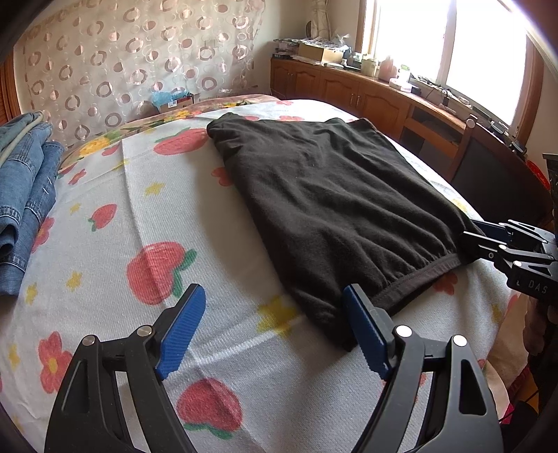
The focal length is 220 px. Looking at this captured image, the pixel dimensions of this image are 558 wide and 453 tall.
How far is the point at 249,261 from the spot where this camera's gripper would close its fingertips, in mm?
24

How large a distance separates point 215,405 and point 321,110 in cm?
40.8

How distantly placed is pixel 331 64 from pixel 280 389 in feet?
6.004

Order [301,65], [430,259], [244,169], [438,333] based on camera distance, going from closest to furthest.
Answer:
[438,333] < [430,259] < [244,169] < [301,65]

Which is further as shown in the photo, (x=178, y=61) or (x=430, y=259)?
(x=178, y=61)

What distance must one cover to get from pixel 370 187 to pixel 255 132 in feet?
0.451

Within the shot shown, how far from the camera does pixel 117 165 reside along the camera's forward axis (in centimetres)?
20.8

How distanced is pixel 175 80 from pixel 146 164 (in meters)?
1.821

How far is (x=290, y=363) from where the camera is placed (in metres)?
0.097

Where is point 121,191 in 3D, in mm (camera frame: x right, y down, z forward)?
(-156, -45, 177)

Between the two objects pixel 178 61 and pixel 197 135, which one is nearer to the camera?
pixel 197 135

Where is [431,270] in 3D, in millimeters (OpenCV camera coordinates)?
(114, 26, 123)

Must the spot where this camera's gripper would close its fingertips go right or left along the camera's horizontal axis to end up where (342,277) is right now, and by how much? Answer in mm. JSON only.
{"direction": "right", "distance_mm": 40}

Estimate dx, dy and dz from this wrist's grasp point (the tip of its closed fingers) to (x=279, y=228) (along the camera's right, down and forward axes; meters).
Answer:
(0.004, -0.039, 0.006)

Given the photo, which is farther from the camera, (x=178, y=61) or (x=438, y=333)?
(x=178, y=61)

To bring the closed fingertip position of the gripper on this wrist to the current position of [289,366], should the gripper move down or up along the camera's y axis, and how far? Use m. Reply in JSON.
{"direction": "down", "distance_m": 0.033}

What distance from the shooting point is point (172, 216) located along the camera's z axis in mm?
157

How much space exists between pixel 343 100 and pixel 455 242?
1515mm

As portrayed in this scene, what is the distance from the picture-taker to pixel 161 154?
0.716ft

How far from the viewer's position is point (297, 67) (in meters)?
1.418

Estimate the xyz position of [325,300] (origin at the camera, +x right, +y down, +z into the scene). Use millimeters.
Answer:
(28, 36, 113)

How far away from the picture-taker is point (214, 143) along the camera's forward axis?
230mm

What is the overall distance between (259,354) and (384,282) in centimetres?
8.4

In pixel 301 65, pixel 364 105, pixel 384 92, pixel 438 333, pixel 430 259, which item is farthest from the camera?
pixel 301 65

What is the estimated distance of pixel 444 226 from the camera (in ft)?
0.473

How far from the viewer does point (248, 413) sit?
0.078 metres

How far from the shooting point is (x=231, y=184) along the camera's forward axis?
0.603 ft
